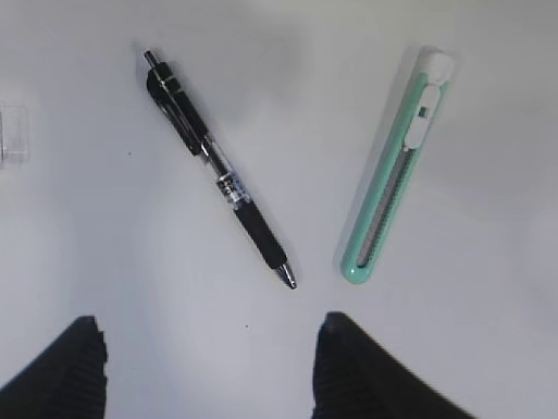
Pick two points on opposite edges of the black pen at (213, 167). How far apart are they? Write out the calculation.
Actual size ≈ 14.7 cm
Edges: (142, 53), (290, 289)
Size in pixels = √((290 − 142)² + (289 − 53)²) = 279 px
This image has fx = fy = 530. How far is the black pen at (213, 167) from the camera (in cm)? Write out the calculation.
Distance from the camera = focal length × actual size ÷ size in pixels = 530 × 14.7 ÷ 279 = 27.9 cm
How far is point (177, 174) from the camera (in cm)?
28.8
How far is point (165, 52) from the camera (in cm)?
28.0
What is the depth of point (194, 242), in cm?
29.2
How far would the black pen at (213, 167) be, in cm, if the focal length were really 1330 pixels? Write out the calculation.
Distance from the camera = focal length × actual size ÷ size in pixels = 1330 × 14.7 ÷ 279 = 70.1 cm
